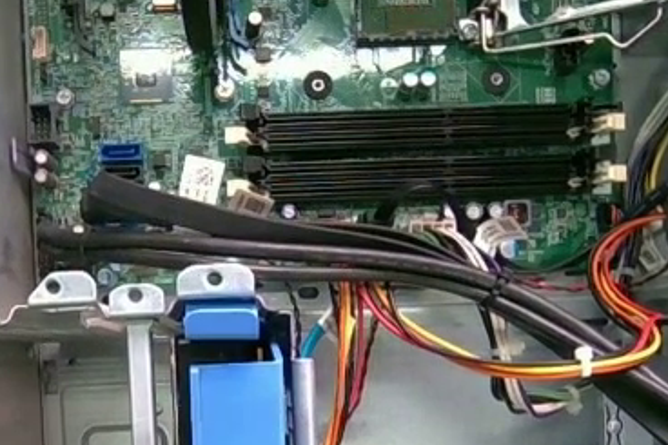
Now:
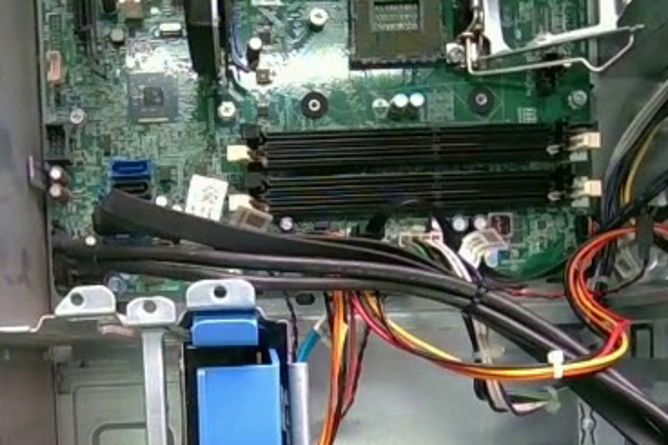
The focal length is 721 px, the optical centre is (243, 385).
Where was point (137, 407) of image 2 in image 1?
[127, 408]
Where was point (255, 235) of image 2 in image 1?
[254, 220]
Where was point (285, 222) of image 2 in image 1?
[287, 210]
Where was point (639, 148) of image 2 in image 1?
[666, 130]
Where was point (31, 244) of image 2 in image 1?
[15, 233]
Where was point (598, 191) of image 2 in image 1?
[622, 176]
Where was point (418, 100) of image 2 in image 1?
[429, 80]
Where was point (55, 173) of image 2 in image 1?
[40, 157]
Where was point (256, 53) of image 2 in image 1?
[256, 29]
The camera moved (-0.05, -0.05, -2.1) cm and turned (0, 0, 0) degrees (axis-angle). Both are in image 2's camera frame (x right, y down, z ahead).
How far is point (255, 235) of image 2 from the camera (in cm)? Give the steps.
Match in image 1: (254, 220)
Lens distortion: small
Without the rotation = (254, 220) rotated by (0, 0, 0) degrees = (254, 220)
Disparity in y = 220 - 235 = -15 px
Pixels from centre = 220 - 385 = -165 px
Depth = (focal length * move down - pixels from centre * move ahead) / disparity = (721 * (-0.05) - (-165) * (-2.1)) / (-15) = (-36.05 - 346.5) / (-15) = -382.55 / (-15) = 25.5 cm
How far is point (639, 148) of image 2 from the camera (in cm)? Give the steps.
Match in image 1: (666, 130)
Lens distortion: small
Without the rotation = (666, 130) rotated by (0, 0, 0) degrees = (666, 130)
Disparity in x = 666 - 639 = 27 px
Pixels from centre = 666 - 243 = 423 px
Depth = (focal length * move right - pixels from centre * move ahead) / disparity = (721 * (-0.05) - 423 * (-2.1)) / 27 = (-36.05 - (-888.3)) / 27 = 852.25 / 27 = 31.6 cm
